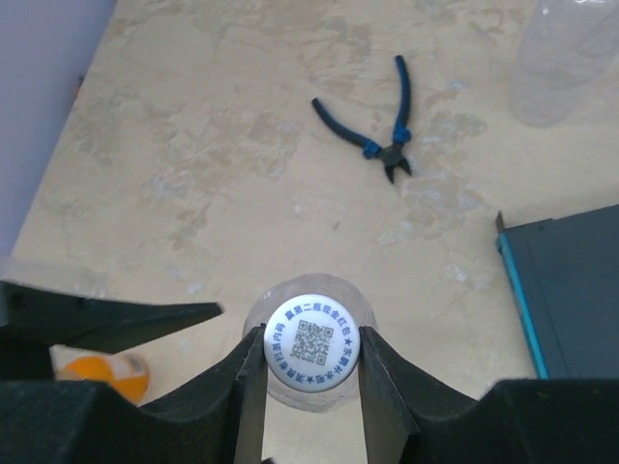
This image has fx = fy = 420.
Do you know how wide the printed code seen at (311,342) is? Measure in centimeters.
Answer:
1.0 cm
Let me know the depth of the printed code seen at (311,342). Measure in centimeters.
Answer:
12.4 cm
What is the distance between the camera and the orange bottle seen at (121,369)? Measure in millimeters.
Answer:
471 mm
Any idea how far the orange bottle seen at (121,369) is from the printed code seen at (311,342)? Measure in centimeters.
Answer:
42.9 cm
